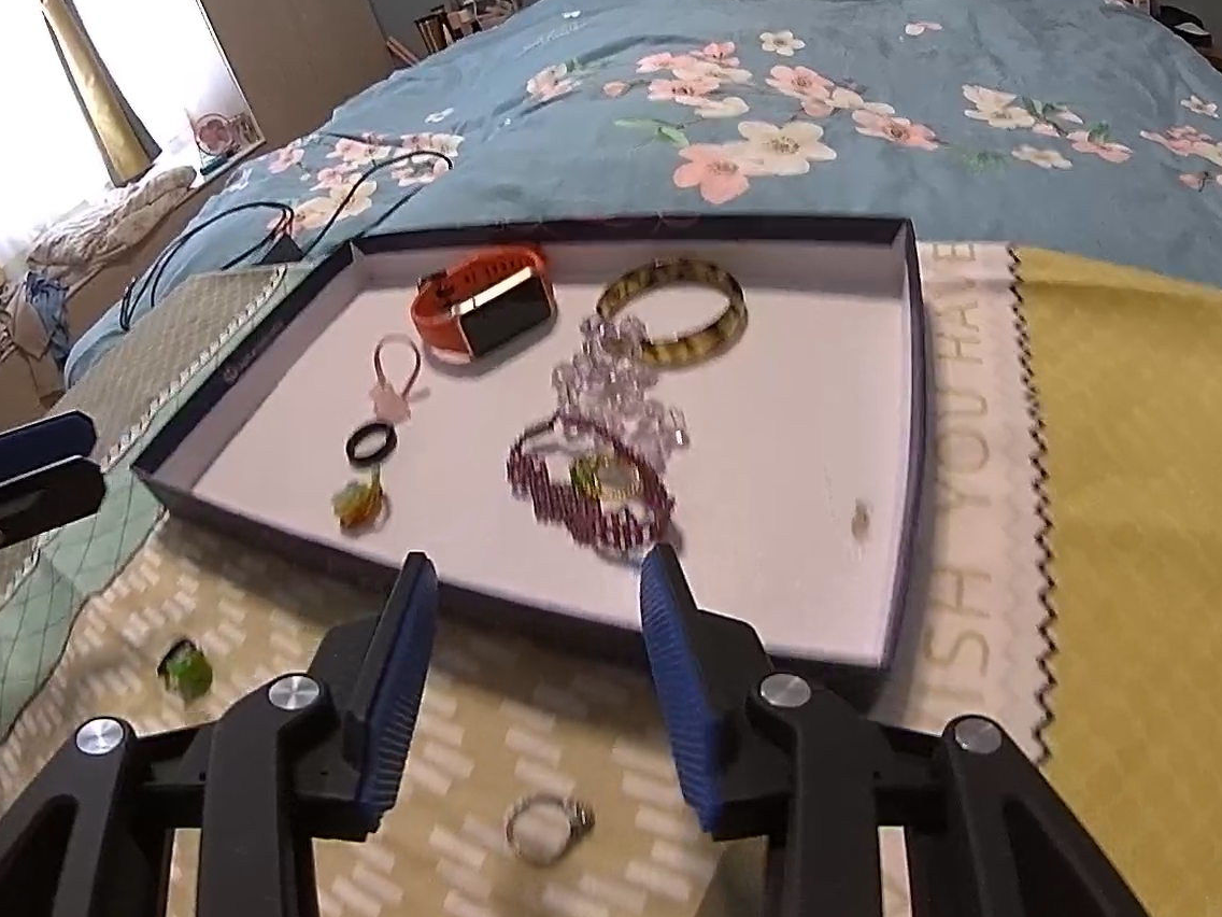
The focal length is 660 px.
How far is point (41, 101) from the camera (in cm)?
176.9
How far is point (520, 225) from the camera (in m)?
0.319
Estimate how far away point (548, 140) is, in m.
0.594
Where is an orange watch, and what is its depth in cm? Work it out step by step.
Position in the image: (484, 307)
Edges: (418, 336), (548, 271)
Span in the image = sqrt((548 - 418)^2 + (336 - 271)^2) = 145 px
True span: about 6.4 cm
Distance = focal length * true span / span in the image = 660 * 6.4 / 145 = 29.1 cm
